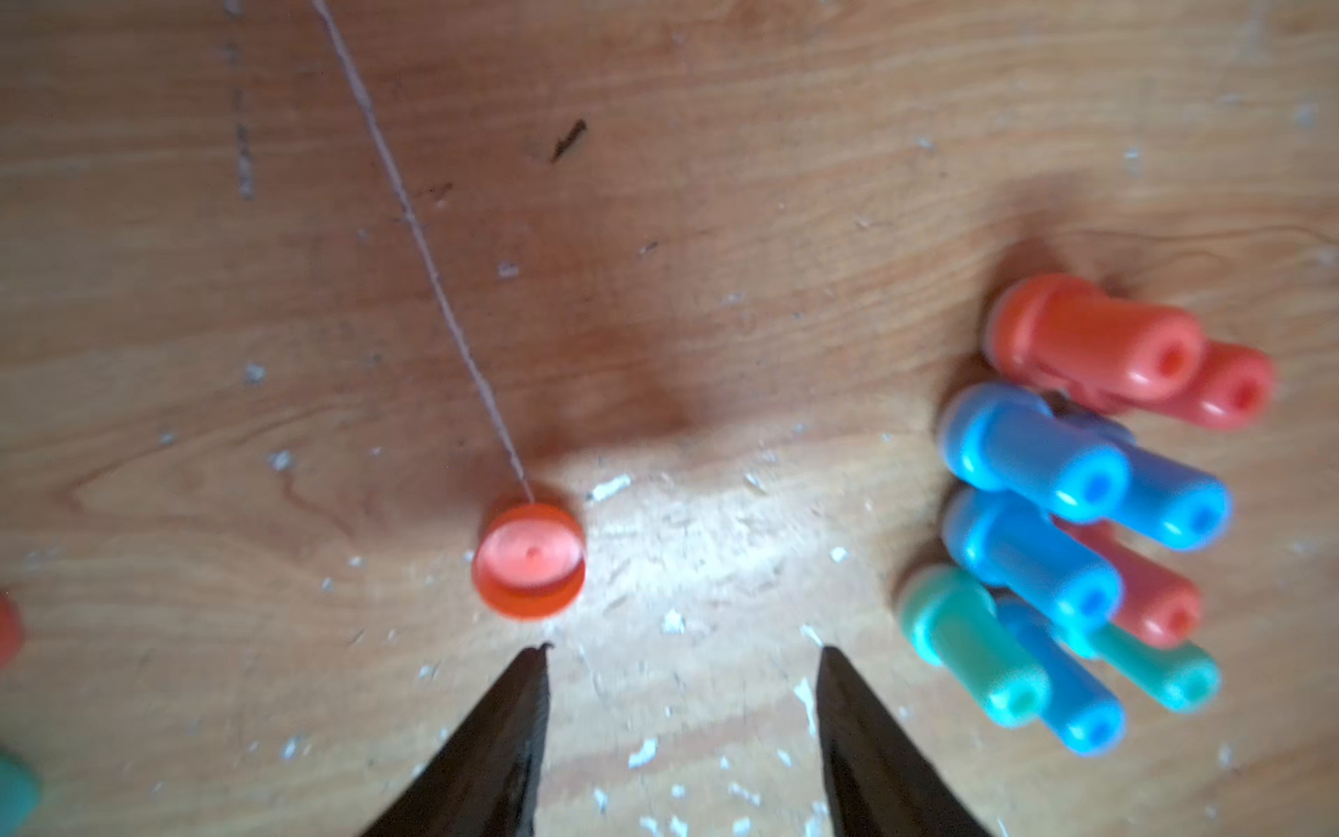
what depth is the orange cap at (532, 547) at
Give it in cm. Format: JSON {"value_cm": 11.4}
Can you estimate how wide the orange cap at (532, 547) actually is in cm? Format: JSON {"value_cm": 2.6}
